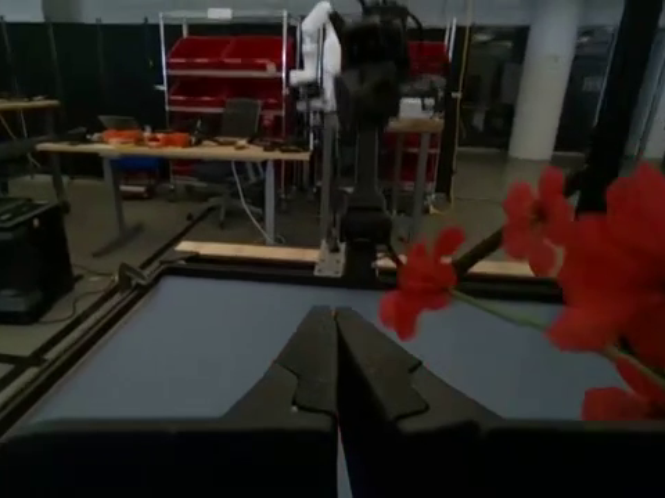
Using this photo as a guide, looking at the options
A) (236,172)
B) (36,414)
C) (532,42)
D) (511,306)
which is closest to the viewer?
(36,414)

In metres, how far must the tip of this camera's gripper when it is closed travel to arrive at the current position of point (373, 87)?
0.418

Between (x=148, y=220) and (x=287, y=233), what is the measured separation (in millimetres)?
1336

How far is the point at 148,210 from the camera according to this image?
414.7 cm

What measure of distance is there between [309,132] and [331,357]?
275.5cm

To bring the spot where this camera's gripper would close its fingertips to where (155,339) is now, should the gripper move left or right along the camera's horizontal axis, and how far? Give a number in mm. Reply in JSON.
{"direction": "left", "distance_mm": 257}

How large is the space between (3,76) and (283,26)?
8.857ft

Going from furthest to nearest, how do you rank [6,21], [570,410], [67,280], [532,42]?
1. [532,42]
2. [6,21]
3. [67,280]
4. [570,410]

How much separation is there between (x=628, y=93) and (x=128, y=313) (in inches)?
32.07

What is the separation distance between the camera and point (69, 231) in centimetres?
352.9

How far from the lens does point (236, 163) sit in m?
3.437

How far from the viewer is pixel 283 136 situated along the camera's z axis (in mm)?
3287

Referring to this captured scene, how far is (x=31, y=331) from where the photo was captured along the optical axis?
218.1cm

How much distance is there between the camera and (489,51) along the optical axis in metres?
5.206

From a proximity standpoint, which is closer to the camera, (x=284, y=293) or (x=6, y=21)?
(x=284, y=293)

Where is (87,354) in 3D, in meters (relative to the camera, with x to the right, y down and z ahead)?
(-0.332, 0.144, 0.581)

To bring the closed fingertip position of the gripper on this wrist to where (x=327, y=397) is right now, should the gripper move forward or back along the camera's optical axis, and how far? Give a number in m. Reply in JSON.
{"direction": "back", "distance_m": 0.046}

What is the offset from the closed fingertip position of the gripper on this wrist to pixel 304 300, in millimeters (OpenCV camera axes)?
(-51, 68, 653)

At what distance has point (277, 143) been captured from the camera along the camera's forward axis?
3.027m

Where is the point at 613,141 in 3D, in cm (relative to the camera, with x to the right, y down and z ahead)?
(41.7, -16.0, 69.8)

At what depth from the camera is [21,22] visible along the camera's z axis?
4.012m

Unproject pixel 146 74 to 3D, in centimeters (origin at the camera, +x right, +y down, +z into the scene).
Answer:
(-180.2, -169.4, 420.7)

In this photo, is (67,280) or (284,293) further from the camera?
(67,280)

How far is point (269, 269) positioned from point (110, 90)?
420.4 centimetres

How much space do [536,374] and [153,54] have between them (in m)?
4.589

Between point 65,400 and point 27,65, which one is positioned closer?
point 65,400

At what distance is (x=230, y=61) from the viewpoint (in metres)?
4.020
